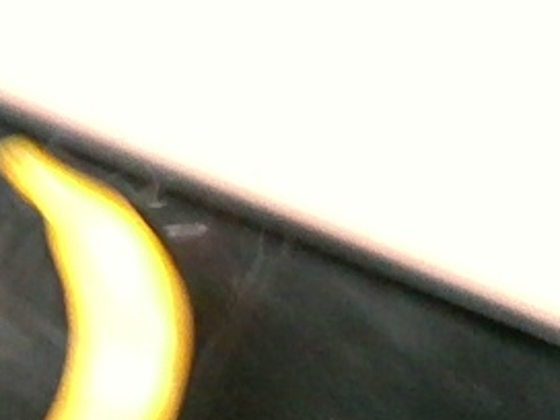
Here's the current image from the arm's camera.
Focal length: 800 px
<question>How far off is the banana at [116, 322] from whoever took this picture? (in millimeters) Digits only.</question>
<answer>297</answer>
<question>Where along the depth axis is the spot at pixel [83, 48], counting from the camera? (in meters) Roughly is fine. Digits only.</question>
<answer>0.31</answer>
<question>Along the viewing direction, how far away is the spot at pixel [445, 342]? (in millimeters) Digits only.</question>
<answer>333</answer>
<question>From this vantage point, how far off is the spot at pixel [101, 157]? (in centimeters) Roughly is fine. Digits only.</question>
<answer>30</answer>
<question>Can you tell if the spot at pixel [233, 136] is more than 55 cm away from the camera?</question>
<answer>No.</answer>
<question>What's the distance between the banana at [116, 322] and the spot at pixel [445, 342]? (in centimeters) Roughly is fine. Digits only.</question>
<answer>13</answer>
